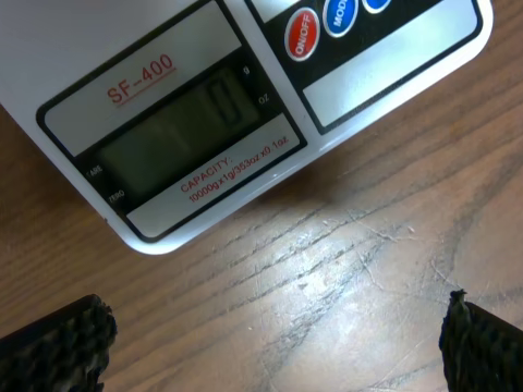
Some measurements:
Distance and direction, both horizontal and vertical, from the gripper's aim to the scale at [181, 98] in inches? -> left 1.2 in / up 2.0 in
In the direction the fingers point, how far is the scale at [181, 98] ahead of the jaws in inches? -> about 1.8 in
